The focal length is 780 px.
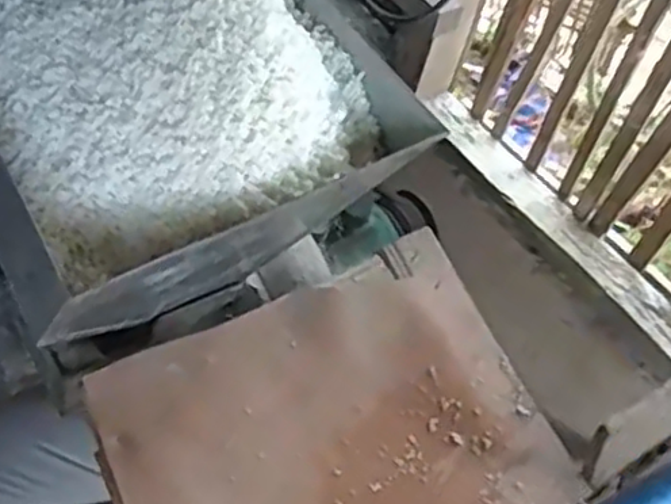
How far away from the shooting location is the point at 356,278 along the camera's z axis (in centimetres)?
62.7

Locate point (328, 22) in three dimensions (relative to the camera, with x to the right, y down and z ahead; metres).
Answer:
(-0.006, -0.145, 0.488)

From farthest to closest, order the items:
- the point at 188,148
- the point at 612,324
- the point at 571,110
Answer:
the point at 571,110
the point at 612,324
the point at 188,148

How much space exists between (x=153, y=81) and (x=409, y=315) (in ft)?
1.018

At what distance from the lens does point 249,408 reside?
0.553 m

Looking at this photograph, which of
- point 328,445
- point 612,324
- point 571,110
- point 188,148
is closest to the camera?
point 188,148

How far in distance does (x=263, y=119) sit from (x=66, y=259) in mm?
123

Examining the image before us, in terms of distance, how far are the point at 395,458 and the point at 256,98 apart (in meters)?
0.305

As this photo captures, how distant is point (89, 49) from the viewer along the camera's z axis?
404mm

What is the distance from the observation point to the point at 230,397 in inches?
21.55

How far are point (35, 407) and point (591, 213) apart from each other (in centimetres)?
89.0

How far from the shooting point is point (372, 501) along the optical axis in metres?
0.573

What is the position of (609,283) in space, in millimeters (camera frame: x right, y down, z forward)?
(399, 41, 1274)

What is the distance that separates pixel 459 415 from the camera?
0.614 m

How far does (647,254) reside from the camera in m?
1.279

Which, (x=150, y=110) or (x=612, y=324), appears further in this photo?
(x=612, y=324)

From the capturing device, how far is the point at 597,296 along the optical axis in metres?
1.269

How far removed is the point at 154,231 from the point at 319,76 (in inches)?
5.01

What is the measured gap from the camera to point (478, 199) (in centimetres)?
138.7

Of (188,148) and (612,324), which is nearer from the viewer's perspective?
(188,148)

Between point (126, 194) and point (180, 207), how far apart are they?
1.19 inches

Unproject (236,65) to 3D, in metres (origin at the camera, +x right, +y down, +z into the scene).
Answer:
(-0.052, -0.096, 0.395)
